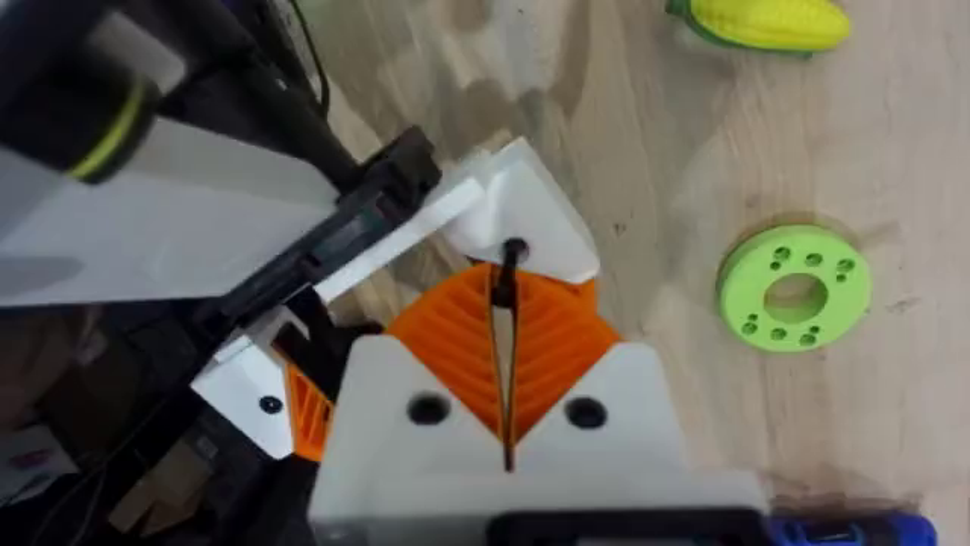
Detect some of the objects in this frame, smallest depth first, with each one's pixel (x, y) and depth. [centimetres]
1. green round disc: [784, 288]; 37.5 cm
2. cardboard box: [37, 346]; 97.5 cm
3. cardboard box: [170, 493]; 174.9 cm

